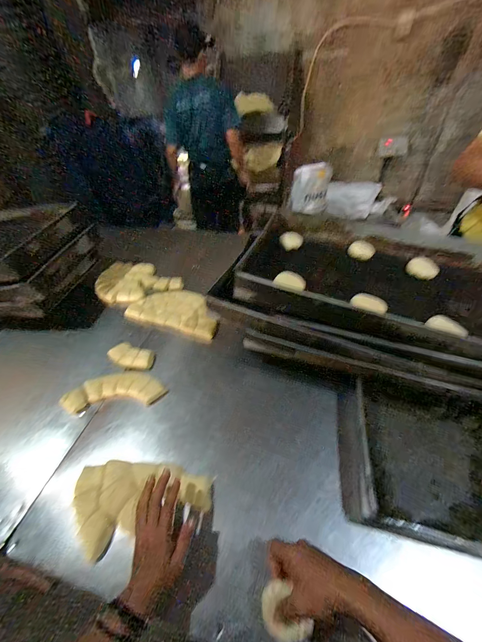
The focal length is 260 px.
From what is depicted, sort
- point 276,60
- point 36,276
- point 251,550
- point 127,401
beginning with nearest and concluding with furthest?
point 251,550 < point 127,401 < point 36,276 < point 276,60

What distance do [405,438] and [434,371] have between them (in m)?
0.149

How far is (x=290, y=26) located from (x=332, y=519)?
298.5 centimetres

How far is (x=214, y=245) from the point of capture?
200.1 cm

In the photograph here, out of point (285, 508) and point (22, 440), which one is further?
point (22, 440)

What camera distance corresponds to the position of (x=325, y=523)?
1.515ft

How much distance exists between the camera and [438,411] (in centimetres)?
53.8

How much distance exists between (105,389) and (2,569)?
1.112 feet

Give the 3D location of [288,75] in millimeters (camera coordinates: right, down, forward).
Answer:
(395, -2024, 2153)

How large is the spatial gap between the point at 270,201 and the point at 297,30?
1.193 meters

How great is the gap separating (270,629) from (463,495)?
0.401 metres

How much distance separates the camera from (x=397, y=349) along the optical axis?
1.791 feet

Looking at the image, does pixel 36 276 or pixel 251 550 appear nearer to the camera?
pixel 251 550

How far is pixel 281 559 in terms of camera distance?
38.0cm

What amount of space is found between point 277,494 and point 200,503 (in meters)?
0.145

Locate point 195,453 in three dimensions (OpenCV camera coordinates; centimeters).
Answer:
(-9.7, 28.3, 55.7)

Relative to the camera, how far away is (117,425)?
1.987 feet

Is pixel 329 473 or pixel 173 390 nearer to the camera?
pixel 329 473

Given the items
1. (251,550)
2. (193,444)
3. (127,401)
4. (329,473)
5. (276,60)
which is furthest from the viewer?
(276,60)

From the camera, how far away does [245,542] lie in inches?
17.77

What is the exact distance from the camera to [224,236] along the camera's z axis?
213.0 cm

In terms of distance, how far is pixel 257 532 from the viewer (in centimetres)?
46.0

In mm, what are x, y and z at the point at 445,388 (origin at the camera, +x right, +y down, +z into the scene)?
(418, 138, 534)
